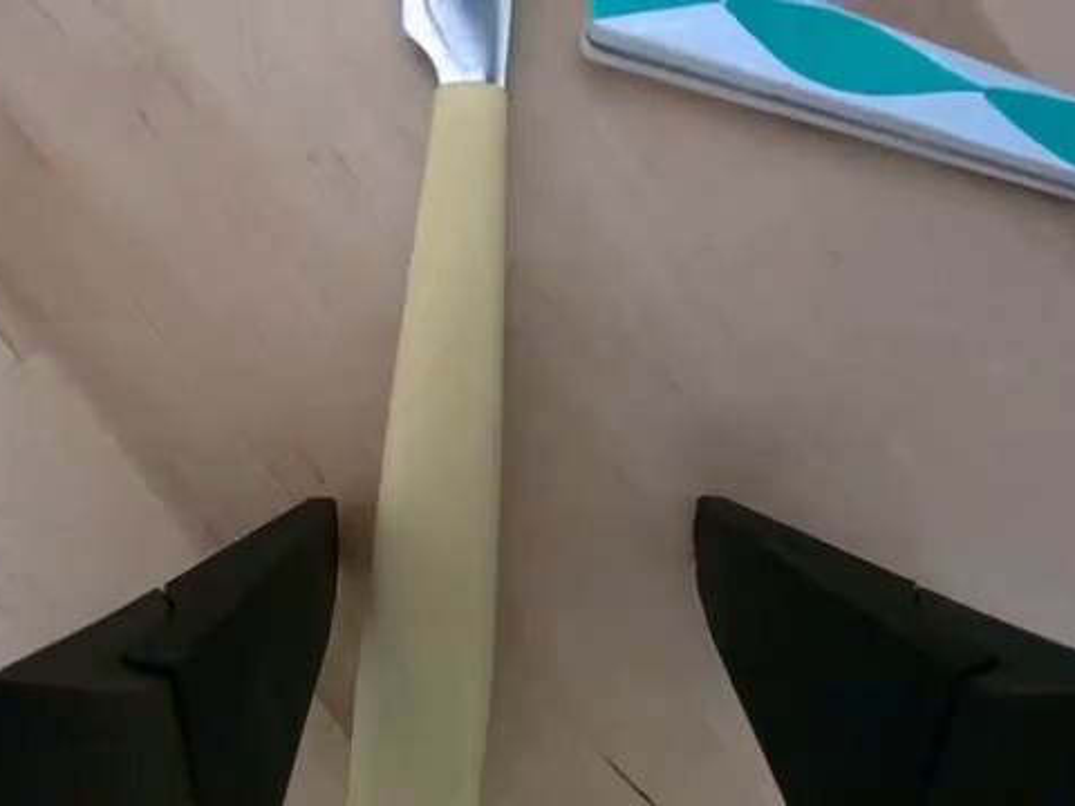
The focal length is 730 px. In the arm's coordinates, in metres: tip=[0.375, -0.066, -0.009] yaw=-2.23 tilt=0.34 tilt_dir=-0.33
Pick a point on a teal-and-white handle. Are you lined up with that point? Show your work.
Teal-and-white handle: at (796, 57)
Where the gripper would land: (523, 535)
Error right in the picture ≈ 0.036 m
Error up in the picture ≈ 0.065 m
Picture right, in the arm's axes = (cos(yaw), sin(yaw)) = (cos(-2.23), sin(-2.23)) = (-0.612, -0.790)
Picture up, in the arm's axes = (-sin(yaw), cos(yaw)) = (0.790, -0.612)
Move = error right * picture right + error up * picture up = 0.036 * (-0.612, -0.790) + 0.065 * (0.790, -0.612) = (0.029, -0.068) m
Goal = tip + move = (0.375, -0.066) + (0.029, -0.068) = (0.404, -0.134) m
Distance to move = sqrt(0.029^2 + (-0.068)^2) = 0.074 m
Lined up (within 0.02 m)? 0.074 >= 0.02, so no
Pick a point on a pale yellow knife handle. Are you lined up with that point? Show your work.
Pale yellow knife handle: at (428, 641)
Where the gripper would land: (523, 535)
Error right in the picture ≈ -0.013 m
Error up in the picture ≈ -0.013 m
Picture right, in the arm's axes = (cos(yaw), sin(yaw)) = (cos(-2.23), sin(-2.23)) = (-0.612, -0.790)
Picture up, in the arm's axes = (-sin(yaw), cos(yaw)) = (0.790, -0.612)
Move = error right * picture right + error up * picture up = -0.013 * (-0.612, -0.790) + (-0.013) * (0.790, -0.612) = (-0.002, 0.018) m
Goal = tip + move = (0.375, -0.066) + (-0.002, 0.018) = (0.373, -0.048) m
Distance to move = sqrt((-0.002)^2 + 0.018^2) = 0.018 m
Lined up (within 0.02 m)? 0.018 < 0.02, so yes
